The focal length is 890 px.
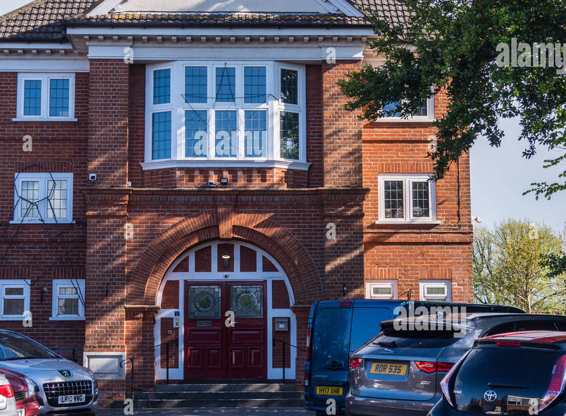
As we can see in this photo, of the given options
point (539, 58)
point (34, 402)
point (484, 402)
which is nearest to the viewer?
point (484, 402)

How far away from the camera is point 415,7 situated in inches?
759

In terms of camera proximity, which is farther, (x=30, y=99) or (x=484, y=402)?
(x=30, y=99)

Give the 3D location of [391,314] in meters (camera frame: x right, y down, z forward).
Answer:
(1.82, 1.78, 15.20)

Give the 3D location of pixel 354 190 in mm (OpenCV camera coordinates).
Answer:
(1765, -446, 22187)

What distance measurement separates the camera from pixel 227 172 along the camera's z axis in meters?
22.2

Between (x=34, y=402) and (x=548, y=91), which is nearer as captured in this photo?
(x=34, y=402)

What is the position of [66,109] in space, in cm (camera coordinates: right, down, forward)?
(-581, -263, 2356)

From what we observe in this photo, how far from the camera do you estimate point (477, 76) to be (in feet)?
57.6

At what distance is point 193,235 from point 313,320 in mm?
7040

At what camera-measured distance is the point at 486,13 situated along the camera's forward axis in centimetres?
1668

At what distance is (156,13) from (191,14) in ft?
2.91

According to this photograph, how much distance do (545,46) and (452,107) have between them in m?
2.08

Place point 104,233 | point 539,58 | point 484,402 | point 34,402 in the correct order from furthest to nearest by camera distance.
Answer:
point 104,233 → point 539,58 → point 34,402 → point 484,402

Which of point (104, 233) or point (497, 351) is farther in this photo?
point (104, 233)

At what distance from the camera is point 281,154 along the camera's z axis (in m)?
22.5

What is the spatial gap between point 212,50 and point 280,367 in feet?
26.8

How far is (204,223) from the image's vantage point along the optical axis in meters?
22.1

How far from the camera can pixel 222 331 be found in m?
22.6

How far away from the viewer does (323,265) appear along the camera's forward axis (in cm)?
2216

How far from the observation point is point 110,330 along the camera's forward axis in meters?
21.7

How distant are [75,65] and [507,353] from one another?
17503 mm

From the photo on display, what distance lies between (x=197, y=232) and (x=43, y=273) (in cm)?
436
